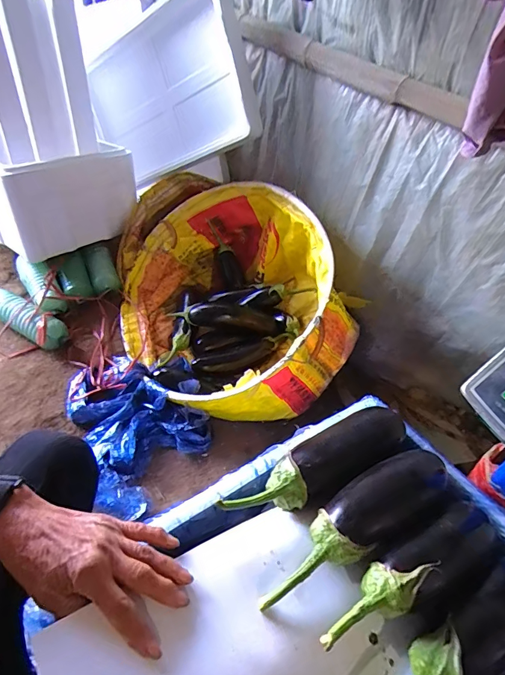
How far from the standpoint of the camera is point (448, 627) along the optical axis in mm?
372

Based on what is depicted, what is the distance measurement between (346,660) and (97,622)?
23.3 centimetres

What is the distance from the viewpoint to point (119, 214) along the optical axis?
50.20 inches

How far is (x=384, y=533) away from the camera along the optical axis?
16.58 inches

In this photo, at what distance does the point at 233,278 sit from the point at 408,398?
1.981 ft

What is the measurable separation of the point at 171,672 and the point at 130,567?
0.086 m

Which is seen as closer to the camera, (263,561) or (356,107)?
(263,561)

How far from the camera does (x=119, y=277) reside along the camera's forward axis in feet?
3.593

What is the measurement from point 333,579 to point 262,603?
0.089 metres

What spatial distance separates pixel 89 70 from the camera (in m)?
1.076

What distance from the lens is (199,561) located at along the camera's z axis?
38.3 cm

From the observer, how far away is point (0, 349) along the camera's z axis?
0.910 meters

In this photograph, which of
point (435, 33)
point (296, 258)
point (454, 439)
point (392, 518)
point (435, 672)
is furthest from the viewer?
point (296, 258)

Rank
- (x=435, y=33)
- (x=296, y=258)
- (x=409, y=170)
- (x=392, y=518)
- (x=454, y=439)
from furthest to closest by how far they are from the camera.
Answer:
(x=296, y=258)
(x=454, y=439)
(x=409, y=170)
(x=435, y=33)
(x=392, y=518)

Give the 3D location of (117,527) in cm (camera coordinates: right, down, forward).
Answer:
(-12.6, 17.6, 36.5)

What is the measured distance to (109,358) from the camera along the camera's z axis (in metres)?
0.935

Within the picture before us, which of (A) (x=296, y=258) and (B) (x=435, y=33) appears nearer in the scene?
(B) (x=435, y=33)

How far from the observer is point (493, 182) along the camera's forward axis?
70.3 cm

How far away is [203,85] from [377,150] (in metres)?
0.481

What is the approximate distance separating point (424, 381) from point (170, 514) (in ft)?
2.457

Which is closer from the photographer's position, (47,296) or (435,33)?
(435,33)

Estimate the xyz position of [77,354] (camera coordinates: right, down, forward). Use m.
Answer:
(-0.424, 0.040, 0.955)

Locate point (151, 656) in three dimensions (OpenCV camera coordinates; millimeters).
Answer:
(-81, 254, 312)
